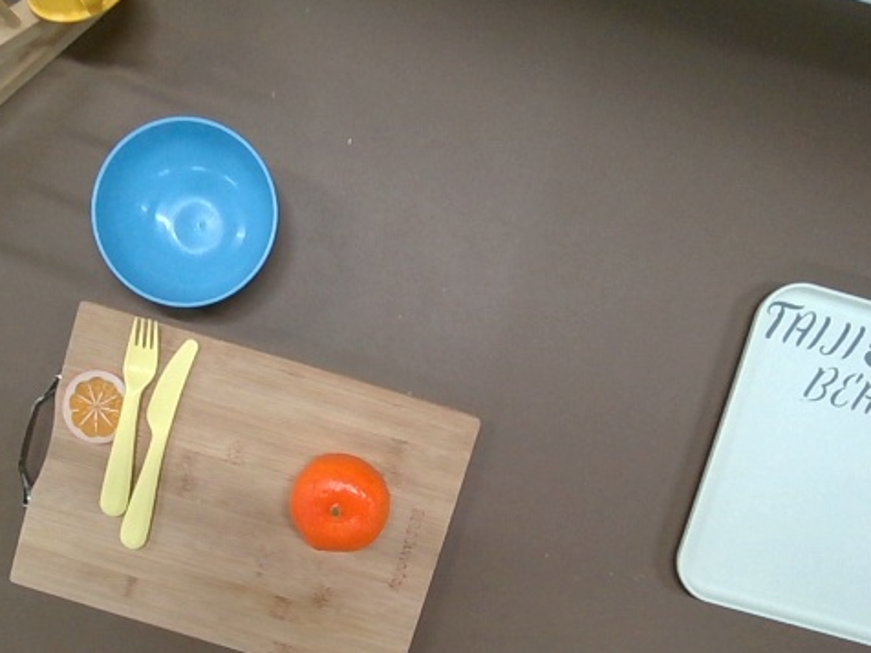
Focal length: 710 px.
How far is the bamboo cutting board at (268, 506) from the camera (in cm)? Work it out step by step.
Real span: about 32.3 cm
Edges: (50, 441), (438, 558)
Apparent span = sqrt((438 - 50)^2 + (558 - 441)^2) = 405 px
Depth = focal length * real span / apparent span = 710 * 32.3 / 405 = 56.6 cm
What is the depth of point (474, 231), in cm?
56.1
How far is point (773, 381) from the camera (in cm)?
56.3
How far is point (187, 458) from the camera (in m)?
0.564
